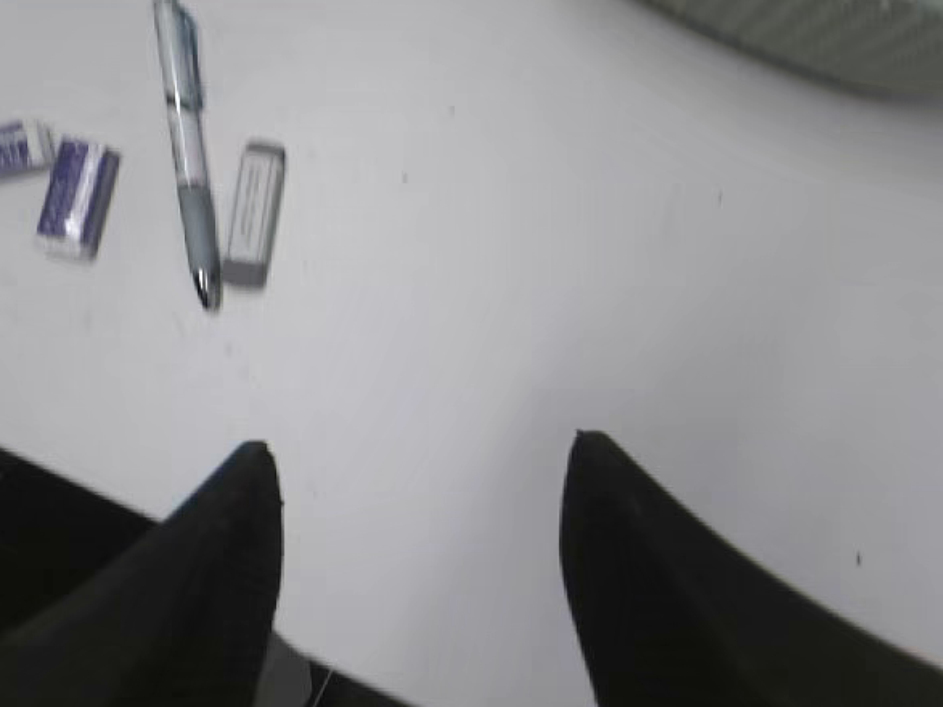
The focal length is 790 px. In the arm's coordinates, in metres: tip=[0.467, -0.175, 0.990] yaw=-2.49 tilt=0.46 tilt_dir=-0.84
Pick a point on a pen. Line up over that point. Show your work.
Pen: pixel (177, 29)
Going straight down, the gripper lands at: (433, 413)
Gap right in the picture ≈ -0.103 m
Gap up in the picture ≈ 0.155 m
Picture right, in the arm's axes = (cos(yaw), sin(yaw)) = (cos(-2.49), sin(-2.49)) = (-0.795, -0.606)
Picture up, in the arm's axes = (-sin(yaw), cos(yaw)) = (0.606, -0.795)
Move = gap right × picture right + gap up × picture up = -0.103 × (-0.795, -0.606) + 0.155 × (0.606, -0.795) = (0.176, -0.061) m
Goal = tip + move = (0.467, -0.175) + (0.176, -0.061) = (0.643, -0.236) m
Length of the move = √(0.176² + (-0.061)²) = 0.186 m
Lined up already (within 0.02 m)? 0.186 ≥ 0.02, so no
